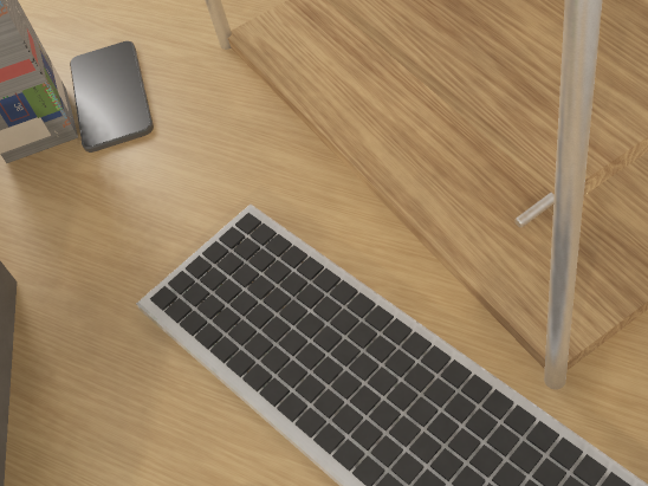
depth to pixel <344, 401> = 0.648 m.
Distance (pixel <507, 266>, the keyboard near <400, 408>) = 0.146 m.
the phone near <110, 96> camera depth = 0.898 m.
